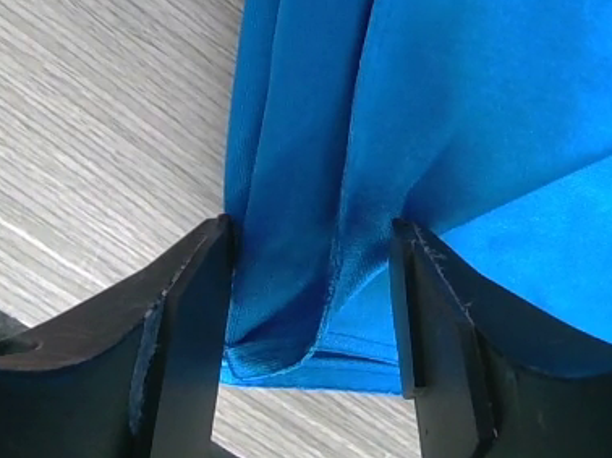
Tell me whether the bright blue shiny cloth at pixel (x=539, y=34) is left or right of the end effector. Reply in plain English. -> The bright blue shiny cloth? right.
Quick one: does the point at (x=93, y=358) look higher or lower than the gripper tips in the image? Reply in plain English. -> In the image, the point at (x=93, y=358) appears lower than the gripper tips.
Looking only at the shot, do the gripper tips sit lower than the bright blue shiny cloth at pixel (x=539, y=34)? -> Yes.
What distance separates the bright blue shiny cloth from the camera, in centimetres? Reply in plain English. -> It's 13 cm away.
